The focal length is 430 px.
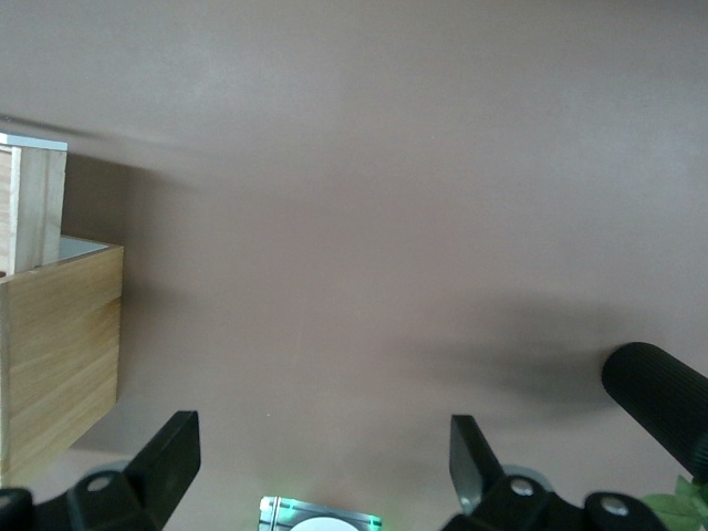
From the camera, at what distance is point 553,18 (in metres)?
0.51

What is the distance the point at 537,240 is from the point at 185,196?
1.563 ft

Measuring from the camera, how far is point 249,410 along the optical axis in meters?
0.64

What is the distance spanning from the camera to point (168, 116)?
55.6cm

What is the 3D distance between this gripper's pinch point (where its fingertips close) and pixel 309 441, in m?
0.53

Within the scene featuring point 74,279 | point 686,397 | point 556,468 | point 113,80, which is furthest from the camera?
point 556,468

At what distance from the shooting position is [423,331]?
60.4cm

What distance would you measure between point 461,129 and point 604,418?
0.47 metres

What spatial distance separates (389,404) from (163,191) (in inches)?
17.28

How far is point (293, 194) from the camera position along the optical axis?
22.47 inches

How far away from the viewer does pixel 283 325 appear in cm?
61.2

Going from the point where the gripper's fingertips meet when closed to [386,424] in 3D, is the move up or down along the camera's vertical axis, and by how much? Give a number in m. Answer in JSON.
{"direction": "down", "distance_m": 0.175}

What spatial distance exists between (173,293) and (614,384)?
61.8 cm

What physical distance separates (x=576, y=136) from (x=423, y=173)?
7.79 inches

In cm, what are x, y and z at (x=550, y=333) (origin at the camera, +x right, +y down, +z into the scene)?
(27.1, 9.3, 59.7)

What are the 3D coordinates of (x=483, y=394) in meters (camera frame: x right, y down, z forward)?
(0.185, 0.185, 0.621)

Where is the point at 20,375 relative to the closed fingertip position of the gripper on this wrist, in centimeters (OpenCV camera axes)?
(-33.5, 5.2, 27.2)

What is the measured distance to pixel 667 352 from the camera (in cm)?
59.5

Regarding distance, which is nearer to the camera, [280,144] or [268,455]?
[280,144]

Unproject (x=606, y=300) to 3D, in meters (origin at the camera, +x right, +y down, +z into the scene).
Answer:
(0.342, 0.045, 0.583)

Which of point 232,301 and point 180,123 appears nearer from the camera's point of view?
point 180,123

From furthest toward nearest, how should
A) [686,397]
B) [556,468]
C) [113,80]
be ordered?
[556,468], [113,80], [686,397]

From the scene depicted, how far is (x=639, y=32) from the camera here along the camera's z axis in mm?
508

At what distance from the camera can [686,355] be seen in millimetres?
596

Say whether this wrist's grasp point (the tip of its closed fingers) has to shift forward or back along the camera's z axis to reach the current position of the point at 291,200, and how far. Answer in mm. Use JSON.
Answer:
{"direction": "forward", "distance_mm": 409}

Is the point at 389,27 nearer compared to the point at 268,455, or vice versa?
the point at 389,27

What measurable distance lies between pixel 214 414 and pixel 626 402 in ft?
1.87
